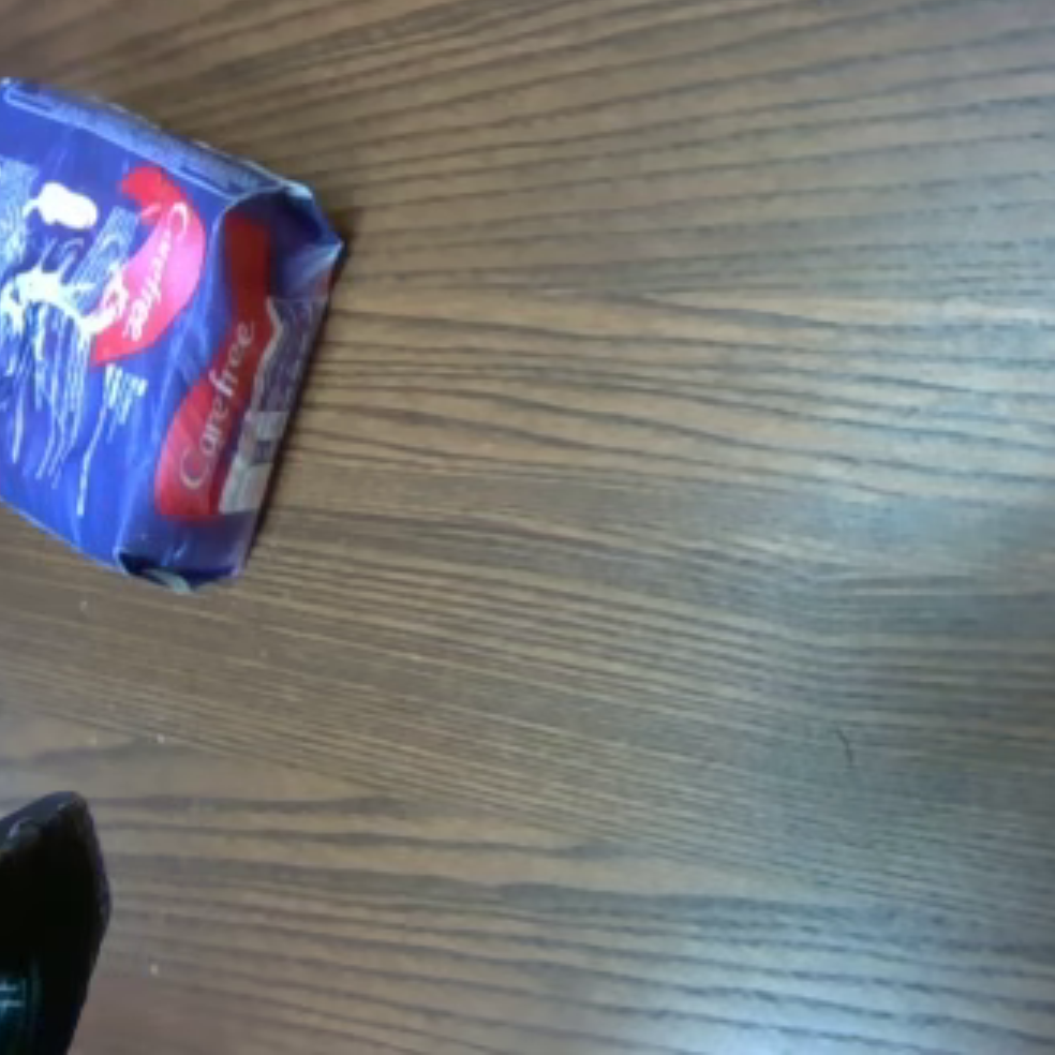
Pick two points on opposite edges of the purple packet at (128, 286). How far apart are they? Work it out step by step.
Real size: about 12.4 cm
Edges: (50, 530), (177, 138)
Apparent size = sqrt((177 - 50)^2 + (530 - 138)^2) = 412 px
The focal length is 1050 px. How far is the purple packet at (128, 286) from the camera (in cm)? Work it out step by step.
Distance from the camera = focal length * real size / apparent size = 1050 * 12.4 / 412 = 31.6 cm
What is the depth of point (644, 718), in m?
0.306
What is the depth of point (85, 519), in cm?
31.3
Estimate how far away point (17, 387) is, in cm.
31.9
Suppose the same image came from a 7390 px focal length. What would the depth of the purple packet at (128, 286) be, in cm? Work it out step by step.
Distance from the camera = focal length * real size / apparent size = 7390 * 12.4 / 412 = 222.4 cm
